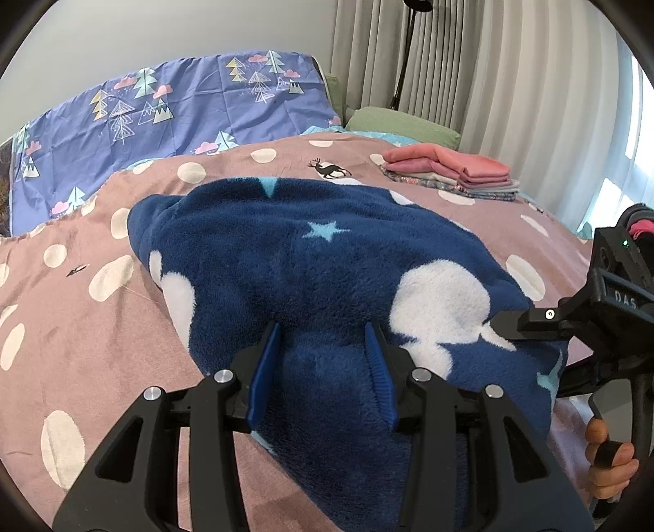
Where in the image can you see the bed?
[82, 327]

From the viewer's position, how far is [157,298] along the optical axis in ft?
0.640

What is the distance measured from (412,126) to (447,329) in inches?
41.96

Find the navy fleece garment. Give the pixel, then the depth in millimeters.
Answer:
(327, 262), 130 millimeters

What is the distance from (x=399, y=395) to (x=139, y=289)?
0.246 m

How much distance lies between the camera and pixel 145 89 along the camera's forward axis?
0.580 m

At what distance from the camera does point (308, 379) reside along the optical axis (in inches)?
3.97

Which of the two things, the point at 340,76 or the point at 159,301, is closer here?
the point at 159,301

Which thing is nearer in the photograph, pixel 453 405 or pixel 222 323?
pixel 453 405

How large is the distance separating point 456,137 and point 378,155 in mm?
444

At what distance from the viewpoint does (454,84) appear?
79.1 centimetres

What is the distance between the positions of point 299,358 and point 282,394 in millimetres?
19

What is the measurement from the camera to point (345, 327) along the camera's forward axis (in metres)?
0.120

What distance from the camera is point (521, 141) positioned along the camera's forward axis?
729 mm

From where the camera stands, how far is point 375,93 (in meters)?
1.136

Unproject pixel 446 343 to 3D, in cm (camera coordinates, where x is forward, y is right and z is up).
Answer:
(11.1, 6.1, -3.9)

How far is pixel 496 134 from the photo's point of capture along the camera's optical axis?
808 mm

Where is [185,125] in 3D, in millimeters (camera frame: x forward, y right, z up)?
(726, -517, 521)

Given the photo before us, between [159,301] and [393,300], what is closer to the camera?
[393,300]
